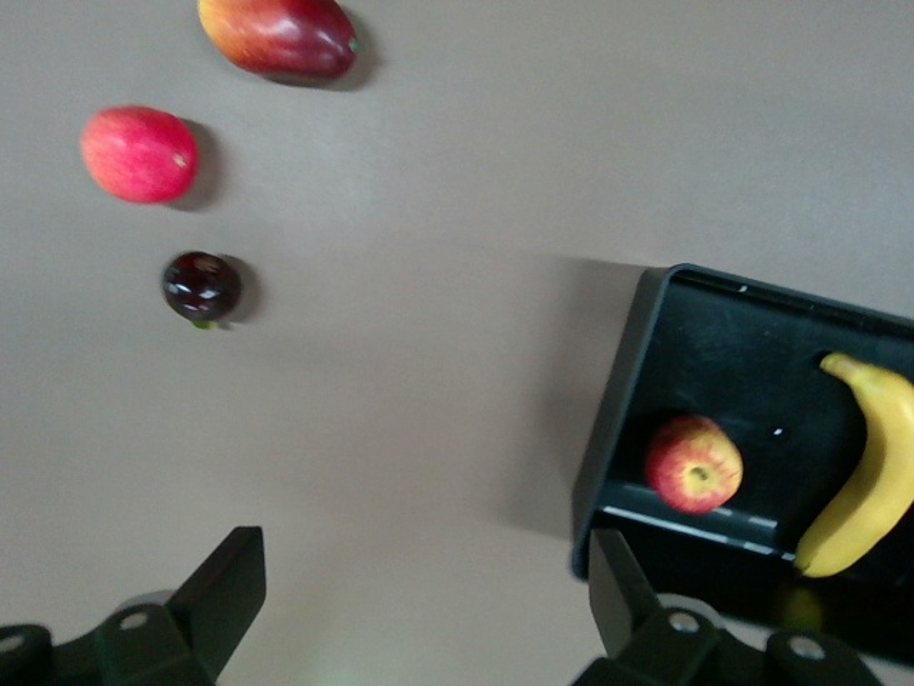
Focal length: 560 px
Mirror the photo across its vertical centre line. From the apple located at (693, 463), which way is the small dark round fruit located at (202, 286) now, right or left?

right

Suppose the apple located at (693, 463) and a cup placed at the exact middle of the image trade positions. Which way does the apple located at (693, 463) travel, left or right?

left

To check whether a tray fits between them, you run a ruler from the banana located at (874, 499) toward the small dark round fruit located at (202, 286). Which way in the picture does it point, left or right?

left

